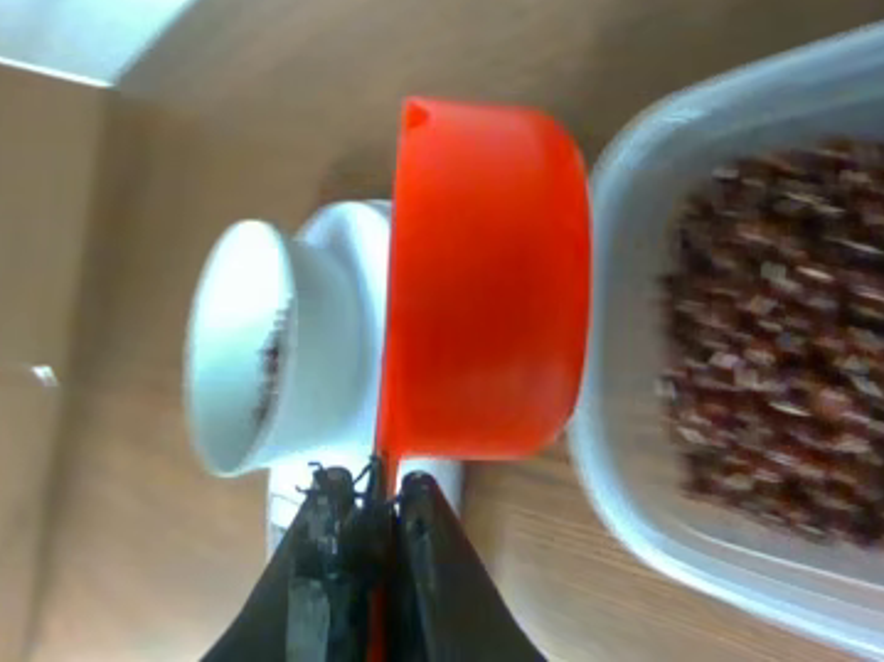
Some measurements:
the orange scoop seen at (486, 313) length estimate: 4.8 cm
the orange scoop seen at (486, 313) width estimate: 2.6 cm
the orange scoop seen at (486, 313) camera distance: 9.8 cm
